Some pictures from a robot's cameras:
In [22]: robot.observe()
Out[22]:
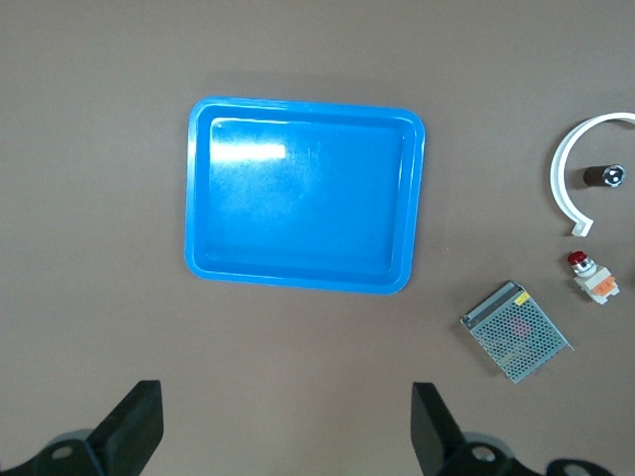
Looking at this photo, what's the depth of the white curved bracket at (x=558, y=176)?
Estimated at 23.7 inches.
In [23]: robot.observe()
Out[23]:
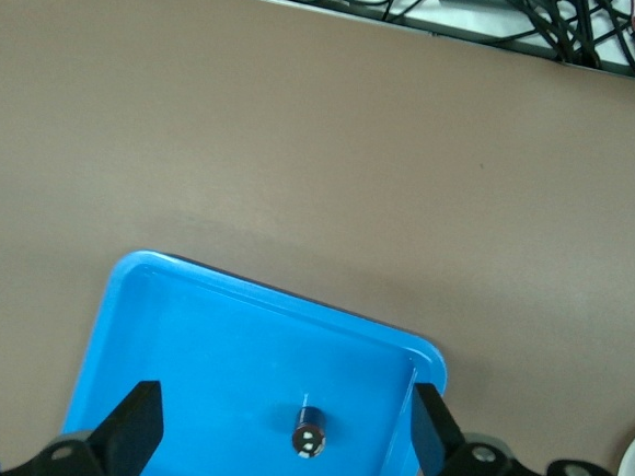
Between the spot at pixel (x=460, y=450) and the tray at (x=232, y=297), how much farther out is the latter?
Close to 12.6 inches.
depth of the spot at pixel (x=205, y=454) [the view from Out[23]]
16.7 inches from the camera.
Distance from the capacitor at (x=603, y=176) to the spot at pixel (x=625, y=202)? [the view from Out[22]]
They're about 3.4 inches apart.
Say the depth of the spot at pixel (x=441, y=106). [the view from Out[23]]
The camera is 16.9 inches from the spot at pixel (x=441, y=106).
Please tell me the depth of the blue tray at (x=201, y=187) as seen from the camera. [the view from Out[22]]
Depth: 24.9 inches.
